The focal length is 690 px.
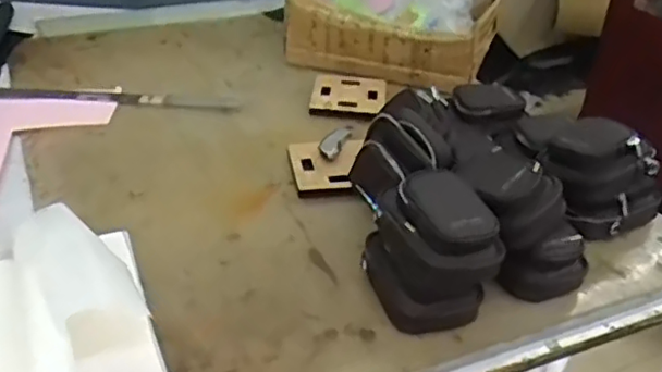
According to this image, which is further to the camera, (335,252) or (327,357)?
(335,252)

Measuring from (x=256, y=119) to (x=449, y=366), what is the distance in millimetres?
669

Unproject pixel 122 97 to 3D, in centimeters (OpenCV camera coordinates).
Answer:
(-43.0, -18.3, 142.2)

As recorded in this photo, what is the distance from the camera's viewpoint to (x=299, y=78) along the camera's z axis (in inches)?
58.71

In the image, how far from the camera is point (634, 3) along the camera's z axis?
2.356 meters

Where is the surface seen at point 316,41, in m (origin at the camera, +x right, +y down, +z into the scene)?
(-0.033, -0.320, 1.533)

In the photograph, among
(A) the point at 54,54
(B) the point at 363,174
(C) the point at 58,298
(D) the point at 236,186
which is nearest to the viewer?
(C) the point at 58,298

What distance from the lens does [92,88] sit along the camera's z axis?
1.449 m

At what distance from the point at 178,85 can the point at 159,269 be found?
58.4 centimetres

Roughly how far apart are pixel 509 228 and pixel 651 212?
1.085 feet

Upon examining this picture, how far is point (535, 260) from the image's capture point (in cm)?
96.7

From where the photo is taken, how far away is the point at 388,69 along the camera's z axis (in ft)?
4.906

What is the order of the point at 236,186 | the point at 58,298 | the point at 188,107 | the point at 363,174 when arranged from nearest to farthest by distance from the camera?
the point at 58,298 → the point at 363,174 → the point at 236,186 → the point at 188,107

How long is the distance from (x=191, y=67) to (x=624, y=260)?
98.0cm

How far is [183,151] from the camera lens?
1.267 meters

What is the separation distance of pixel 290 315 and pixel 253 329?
0.183 feet

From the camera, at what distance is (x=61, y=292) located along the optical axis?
85.4cm

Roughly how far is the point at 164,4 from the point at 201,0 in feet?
0.461

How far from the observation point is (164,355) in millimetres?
852

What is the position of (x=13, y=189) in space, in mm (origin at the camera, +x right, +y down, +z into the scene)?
(-536, 6, 1167)

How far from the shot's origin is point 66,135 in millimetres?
1254

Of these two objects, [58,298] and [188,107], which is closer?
[58,298]

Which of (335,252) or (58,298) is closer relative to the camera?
(58,298)
